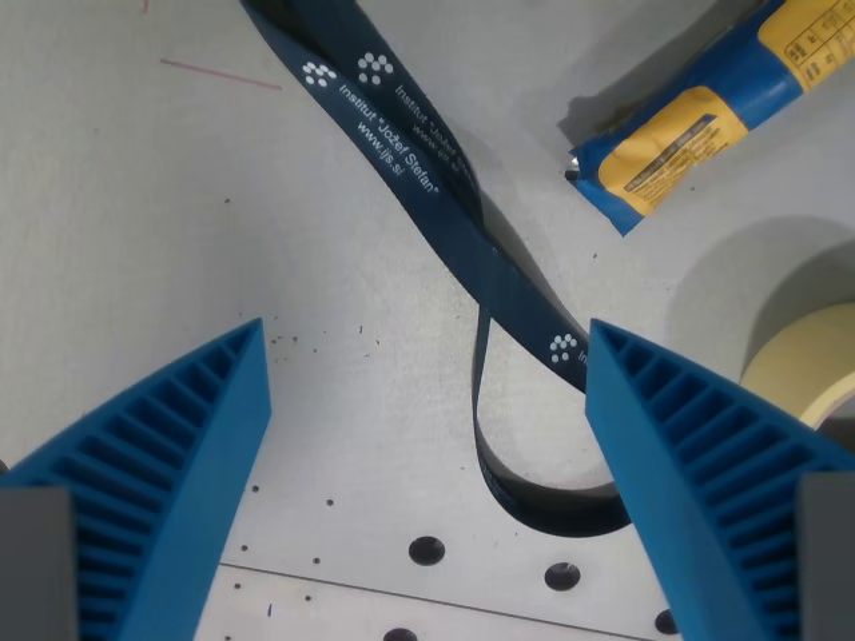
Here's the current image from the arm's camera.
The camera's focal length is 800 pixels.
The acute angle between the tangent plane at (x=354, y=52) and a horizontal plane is 18 degrees.
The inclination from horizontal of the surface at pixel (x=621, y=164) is 24 degrees.
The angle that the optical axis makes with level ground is 66 degrees.
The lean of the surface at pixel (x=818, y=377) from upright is 3 degrees.
